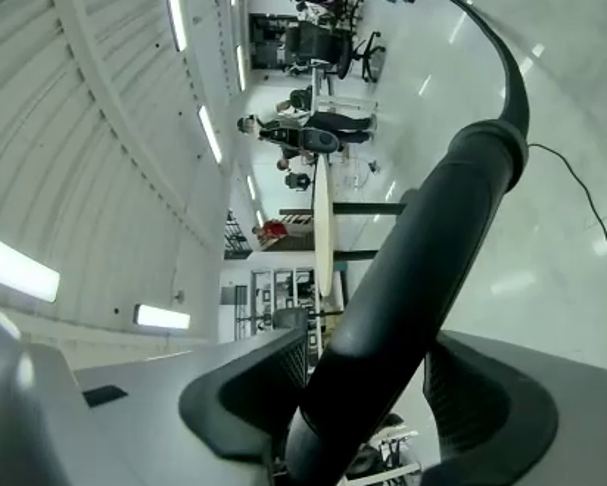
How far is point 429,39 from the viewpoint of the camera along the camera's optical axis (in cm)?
109.8

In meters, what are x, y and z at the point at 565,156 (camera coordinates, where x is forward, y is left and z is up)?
(0.407, -0.896, 0.294)

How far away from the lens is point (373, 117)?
2.440 meters

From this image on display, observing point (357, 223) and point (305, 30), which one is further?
point (357, 223)

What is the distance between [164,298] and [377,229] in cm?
310.8

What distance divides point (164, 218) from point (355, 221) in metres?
2.910

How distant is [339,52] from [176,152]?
2896 mm

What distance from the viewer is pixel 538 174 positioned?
21.18 inches

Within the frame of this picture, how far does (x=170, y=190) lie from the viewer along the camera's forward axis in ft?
10.069

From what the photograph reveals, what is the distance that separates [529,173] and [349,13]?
4369mm

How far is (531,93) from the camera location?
48.2cm

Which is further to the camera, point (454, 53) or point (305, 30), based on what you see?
point (305, 30)

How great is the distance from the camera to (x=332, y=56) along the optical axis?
2.344m

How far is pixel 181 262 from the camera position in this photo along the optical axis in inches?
145.50

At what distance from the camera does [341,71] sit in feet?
7.292

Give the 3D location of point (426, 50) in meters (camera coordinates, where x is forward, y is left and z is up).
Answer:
(1.166, -0.852, 1.477)

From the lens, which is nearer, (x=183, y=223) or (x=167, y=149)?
(x=167, y=149)
